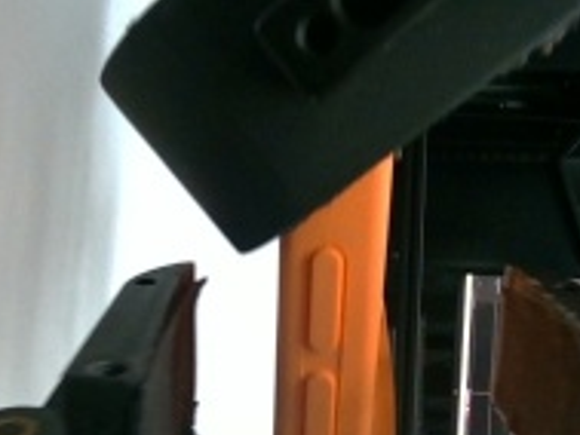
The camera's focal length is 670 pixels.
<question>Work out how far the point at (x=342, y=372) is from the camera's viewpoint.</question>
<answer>It's roughly 7.2 centimetres from the lens.</answer>
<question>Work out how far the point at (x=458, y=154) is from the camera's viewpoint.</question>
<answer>It's roughly 173.2 centimetres from the lens.</answer>
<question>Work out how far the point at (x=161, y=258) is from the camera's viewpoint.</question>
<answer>It's roughly 25.0 centimetres from the lens.</answer>
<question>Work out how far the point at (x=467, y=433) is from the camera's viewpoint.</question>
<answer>It's roughly 146.2 centimetres from the lens.</answer>
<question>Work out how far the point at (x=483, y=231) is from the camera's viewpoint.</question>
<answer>It's roughly 155.4 centimetres from the lens.</answer>
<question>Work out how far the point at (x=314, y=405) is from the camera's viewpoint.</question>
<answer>It's roughly 7.3 centimetres from the lens.</answer>
